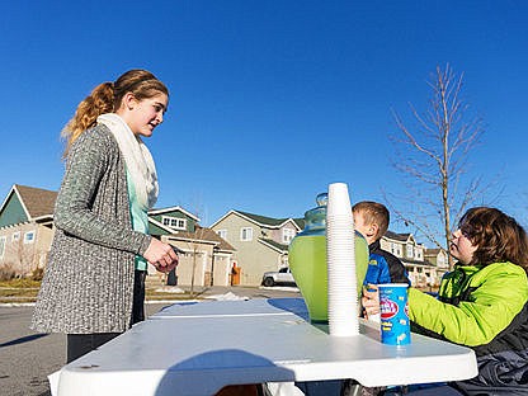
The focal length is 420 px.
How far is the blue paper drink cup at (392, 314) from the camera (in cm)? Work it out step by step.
Opposite edges: (393, 283), (395, 345)
Real size ≈ 14.1 cm
Size in the image = √((395 − 393)² + (345 − 283)²) = 62 px
Depth = focal length × real size / size in the image = 420 × 14.1 / 62 = 95.5 cm
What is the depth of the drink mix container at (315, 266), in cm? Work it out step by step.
Opposite edges: (326, 192), (326, 323)
Real size ≈ 40.1 cm
Size in the image = 323 − 192 = 131 px
Depth = focal length × real size / size in the image = 420 × 40.1 / 131 = 128.6 cm
